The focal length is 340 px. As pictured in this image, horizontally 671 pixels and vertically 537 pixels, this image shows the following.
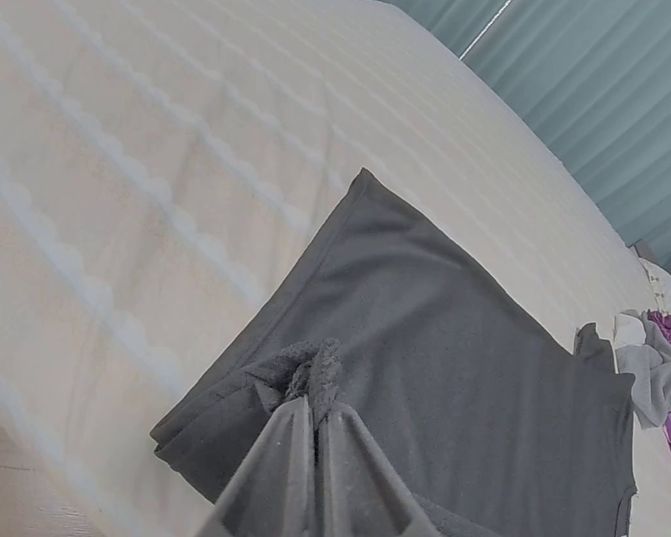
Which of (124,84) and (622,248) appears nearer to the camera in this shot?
(124,84)

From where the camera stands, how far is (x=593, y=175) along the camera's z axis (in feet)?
4.472

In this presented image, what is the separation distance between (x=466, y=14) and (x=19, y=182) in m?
1.706

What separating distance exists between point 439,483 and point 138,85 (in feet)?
1.341

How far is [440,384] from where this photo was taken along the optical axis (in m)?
0.266

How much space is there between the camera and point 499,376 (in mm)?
313

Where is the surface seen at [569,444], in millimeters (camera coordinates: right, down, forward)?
(270, 207, 324)

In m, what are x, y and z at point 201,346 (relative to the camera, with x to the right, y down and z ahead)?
(-0.079, 0.048, 0.191)

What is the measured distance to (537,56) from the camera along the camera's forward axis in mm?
1185

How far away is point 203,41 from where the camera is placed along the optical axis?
33.4cm

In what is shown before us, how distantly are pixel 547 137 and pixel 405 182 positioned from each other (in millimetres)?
1425

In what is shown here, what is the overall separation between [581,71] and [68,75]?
1743mm

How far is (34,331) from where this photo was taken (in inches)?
5.53

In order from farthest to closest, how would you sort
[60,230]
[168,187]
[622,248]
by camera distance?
[622,248] > [168,187] > [60,230]

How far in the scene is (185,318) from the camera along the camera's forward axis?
0.633ft

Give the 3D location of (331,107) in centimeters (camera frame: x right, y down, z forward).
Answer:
(-0.4, -20.3, 39.9)

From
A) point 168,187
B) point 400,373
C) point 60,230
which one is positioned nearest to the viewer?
point 60,230

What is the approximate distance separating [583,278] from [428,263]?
51.6 cm

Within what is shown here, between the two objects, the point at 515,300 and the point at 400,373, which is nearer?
the point at 400,373

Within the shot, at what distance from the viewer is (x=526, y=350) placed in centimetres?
36.0

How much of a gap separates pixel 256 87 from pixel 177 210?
8.03 inches

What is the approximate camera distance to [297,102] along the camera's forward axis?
0.368m

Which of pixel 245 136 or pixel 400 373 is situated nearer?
pixel 400 373
